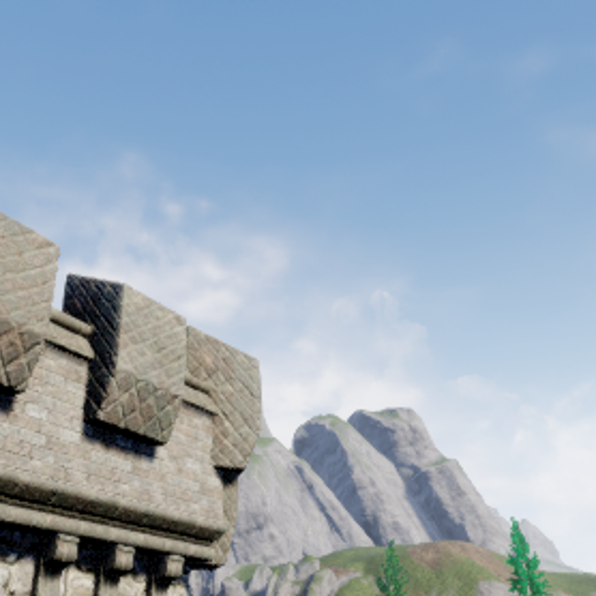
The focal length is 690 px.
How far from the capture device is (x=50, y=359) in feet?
26.1

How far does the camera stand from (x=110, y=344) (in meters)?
8.46

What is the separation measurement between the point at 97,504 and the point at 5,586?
53.1 inches

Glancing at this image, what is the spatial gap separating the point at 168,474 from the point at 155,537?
0.82m

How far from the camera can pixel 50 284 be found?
7.54 meters

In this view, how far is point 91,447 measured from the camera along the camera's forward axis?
8.23 m

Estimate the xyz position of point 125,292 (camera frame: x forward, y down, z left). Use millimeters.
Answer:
(8728, -61, 2306)

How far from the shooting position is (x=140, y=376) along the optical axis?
8.59 meters

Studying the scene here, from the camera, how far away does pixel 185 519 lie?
941 cm

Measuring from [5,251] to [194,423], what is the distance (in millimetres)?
4265

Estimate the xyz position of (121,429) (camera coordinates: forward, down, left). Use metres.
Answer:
(8.47, 1.68, 2.28)

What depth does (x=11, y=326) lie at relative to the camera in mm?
6938

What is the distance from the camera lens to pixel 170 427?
915 centimetres

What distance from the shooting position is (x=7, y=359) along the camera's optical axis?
273 inches

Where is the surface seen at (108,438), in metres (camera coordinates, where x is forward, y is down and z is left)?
(8.53, 1.80, 2.47)

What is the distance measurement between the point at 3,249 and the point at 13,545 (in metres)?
3.37

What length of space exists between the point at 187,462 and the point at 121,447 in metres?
1.41

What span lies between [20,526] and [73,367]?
1.97 m
